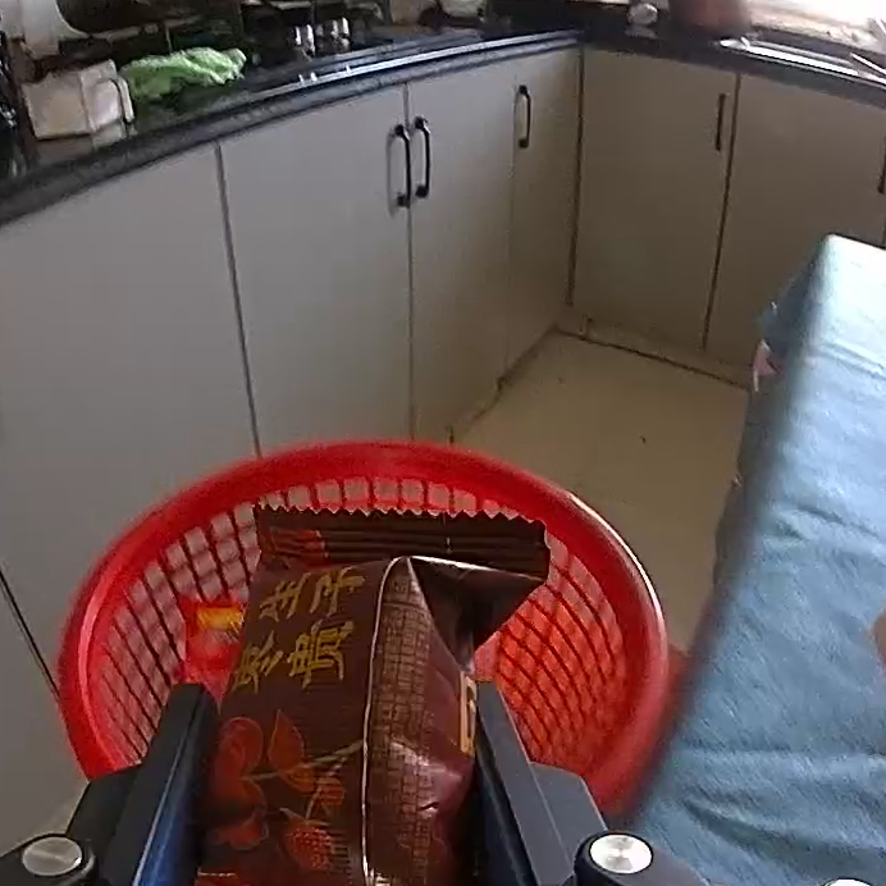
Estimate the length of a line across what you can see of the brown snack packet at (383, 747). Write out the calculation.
True size ≈ 3.3 cm
Edge pixels: (222, 724), (473, 761)
Size in pixels = sqrt((473 - 222)^2 + (761 - 724)^2) = 254 px
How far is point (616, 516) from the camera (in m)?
1.377
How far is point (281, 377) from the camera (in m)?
1.020
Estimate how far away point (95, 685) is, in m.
0.257
